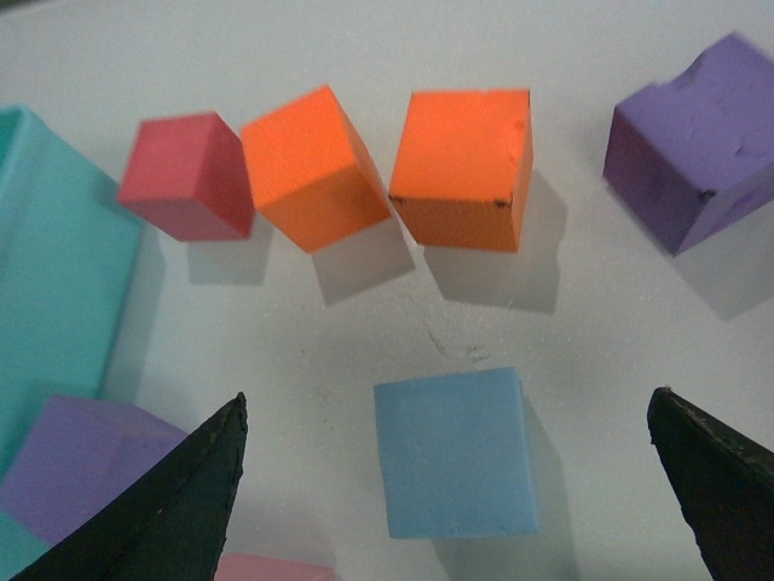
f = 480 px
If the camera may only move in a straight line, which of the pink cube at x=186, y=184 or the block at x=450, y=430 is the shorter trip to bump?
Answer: the block
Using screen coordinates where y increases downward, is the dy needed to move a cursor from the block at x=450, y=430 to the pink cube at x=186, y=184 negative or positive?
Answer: negative
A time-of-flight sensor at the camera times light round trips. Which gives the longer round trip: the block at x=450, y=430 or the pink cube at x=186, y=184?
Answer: the pink cube
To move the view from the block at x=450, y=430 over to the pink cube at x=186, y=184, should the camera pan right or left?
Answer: left
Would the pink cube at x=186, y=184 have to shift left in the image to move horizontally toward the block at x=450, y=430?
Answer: no
